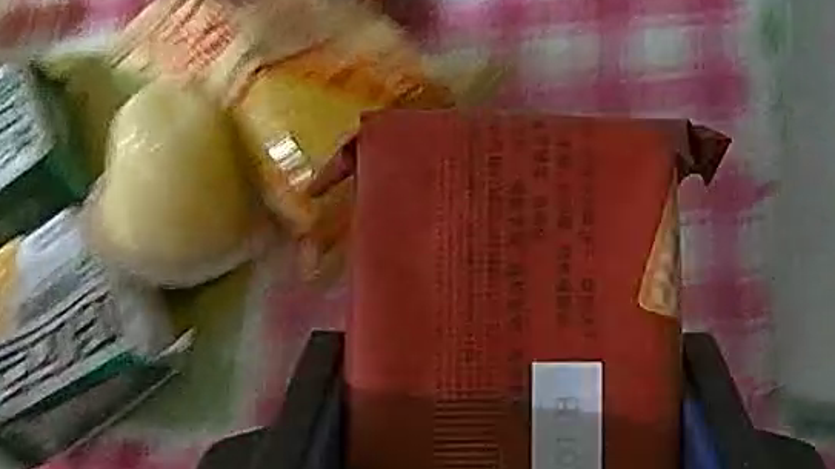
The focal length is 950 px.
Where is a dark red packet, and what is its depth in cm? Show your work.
Pixel: (512, 311)
Edge pixels: (347, 379), (680, 395)
Size in pixels = √((680 - 347)² + (395 - 379)²) = 333 px
Physical size ≈ 3.8 cm
Distance from the camera = focal length × physical size / size in pixels = 950 × 3.8 / 333 = 10.8 cm
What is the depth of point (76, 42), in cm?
28.5
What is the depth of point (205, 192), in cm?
21.5
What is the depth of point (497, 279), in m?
0.105
